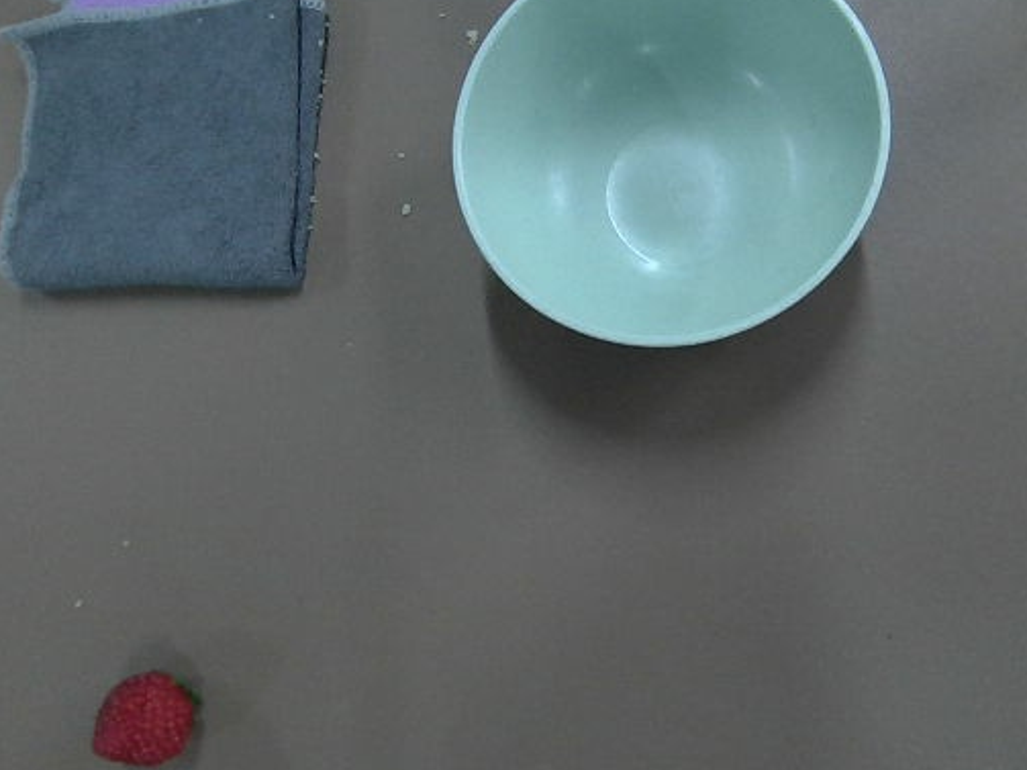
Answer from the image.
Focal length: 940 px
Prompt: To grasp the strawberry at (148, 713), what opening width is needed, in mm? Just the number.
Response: 30

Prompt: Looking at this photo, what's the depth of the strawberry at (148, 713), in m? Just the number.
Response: 0.321

